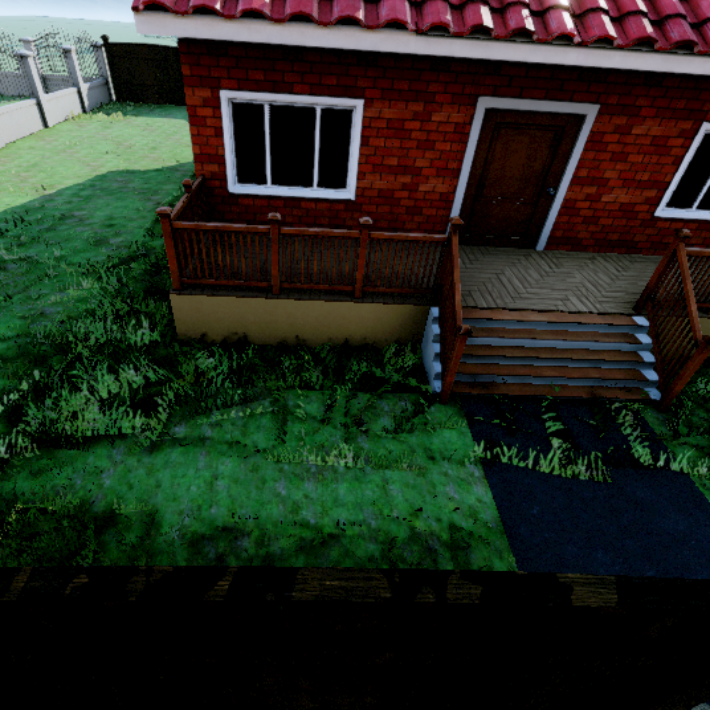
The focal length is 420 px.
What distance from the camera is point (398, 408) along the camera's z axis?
5271 millimetres

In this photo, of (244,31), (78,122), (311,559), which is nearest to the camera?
(311,559)

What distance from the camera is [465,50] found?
5187mm

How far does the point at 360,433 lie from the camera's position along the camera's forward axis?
16.1 feet

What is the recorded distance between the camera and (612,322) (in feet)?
19.5

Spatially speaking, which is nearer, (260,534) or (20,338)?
(260,534)

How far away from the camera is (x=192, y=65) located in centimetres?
555

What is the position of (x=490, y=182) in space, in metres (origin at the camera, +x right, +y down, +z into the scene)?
(2.16, -2.76, 6.88)

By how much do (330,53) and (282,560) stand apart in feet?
20.1

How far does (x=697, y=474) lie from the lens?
495 cm

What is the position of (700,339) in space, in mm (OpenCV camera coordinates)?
(4022, -174, 5215)

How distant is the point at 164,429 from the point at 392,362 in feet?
10.00

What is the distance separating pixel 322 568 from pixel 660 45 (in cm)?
703

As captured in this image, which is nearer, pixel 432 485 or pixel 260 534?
pixel 260 534

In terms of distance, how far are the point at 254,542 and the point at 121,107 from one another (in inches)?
843

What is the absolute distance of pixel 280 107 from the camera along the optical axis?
5965mm

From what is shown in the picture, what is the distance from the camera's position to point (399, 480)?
448 cm

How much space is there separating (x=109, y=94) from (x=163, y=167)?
11.5 m

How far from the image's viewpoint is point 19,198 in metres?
9.49

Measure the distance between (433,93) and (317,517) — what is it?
5761 mm

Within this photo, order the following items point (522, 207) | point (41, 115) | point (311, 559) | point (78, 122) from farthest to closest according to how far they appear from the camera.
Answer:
1. point (78, 122)
2. point (41, 115)
3. point (522, 207)
4. point (311, 559)

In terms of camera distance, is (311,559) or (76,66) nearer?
(311,559)

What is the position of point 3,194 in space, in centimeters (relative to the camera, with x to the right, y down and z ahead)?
(-843, -384, 961)
